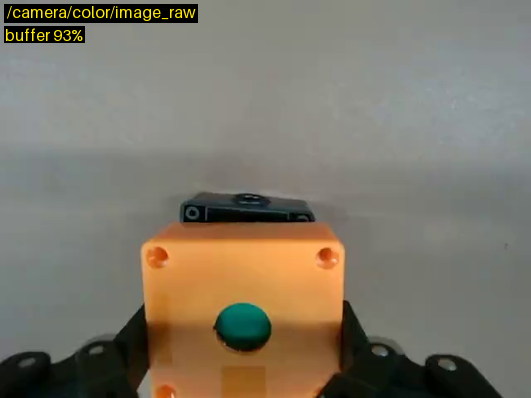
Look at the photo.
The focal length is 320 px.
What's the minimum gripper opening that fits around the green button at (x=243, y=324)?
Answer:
That'd be about 2.2 centimeters.
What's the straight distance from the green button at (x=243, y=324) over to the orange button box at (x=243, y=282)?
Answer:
Roughly 1.8 centimeters.
